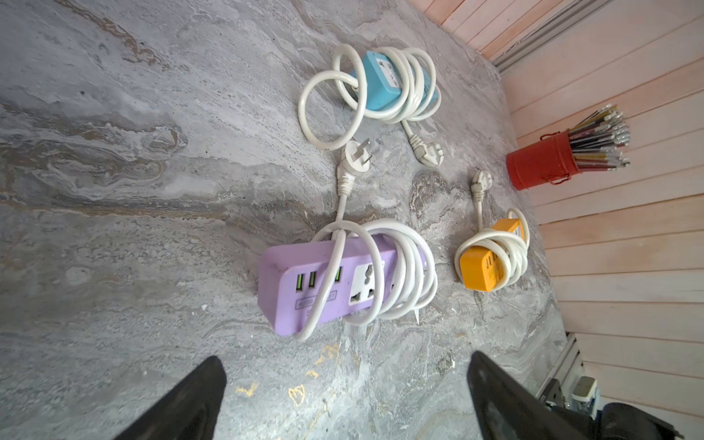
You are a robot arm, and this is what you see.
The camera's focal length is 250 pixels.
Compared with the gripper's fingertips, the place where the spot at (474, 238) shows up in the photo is higher.
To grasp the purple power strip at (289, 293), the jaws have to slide left.
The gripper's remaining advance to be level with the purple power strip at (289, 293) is 5.9 cm.
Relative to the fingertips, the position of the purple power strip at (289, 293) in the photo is higher.
